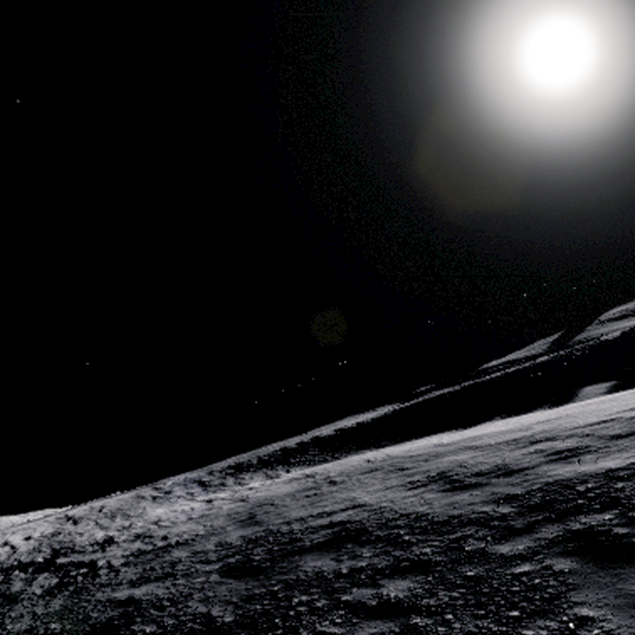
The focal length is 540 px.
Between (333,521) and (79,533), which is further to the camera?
(79,533)

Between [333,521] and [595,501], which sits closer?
[595,501]

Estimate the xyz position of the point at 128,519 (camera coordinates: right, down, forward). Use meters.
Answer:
(-7.67, 8.29, 20.13)

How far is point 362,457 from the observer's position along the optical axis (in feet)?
65.7

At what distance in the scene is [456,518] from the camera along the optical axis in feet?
25.6

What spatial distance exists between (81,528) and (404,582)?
1896 cm

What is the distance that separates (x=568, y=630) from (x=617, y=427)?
6897 mm

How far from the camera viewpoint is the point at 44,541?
19.2 m

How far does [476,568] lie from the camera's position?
19.5 ft

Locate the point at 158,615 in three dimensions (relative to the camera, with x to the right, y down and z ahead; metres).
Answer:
(-2.53, 4.79, 7.74)

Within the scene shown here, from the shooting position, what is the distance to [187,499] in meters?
22.0

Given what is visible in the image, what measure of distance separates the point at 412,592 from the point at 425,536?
168cm

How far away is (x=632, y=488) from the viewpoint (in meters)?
6.79

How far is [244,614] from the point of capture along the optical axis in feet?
22.0

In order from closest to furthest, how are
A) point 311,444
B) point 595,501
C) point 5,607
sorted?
point 595,501 → point 5,607 → point 311,444

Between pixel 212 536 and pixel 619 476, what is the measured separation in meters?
8.97

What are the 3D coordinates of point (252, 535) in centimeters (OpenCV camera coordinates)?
(-143, 483, 1109)

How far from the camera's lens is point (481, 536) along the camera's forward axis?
6811 millimetres

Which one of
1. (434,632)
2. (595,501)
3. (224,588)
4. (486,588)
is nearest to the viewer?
(434,632)

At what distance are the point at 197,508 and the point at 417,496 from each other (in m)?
11.1

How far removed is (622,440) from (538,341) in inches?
2065

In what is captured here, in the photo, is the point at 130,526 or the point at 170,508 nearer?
the point at 130,526

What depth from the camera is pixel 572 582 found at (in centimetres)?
503
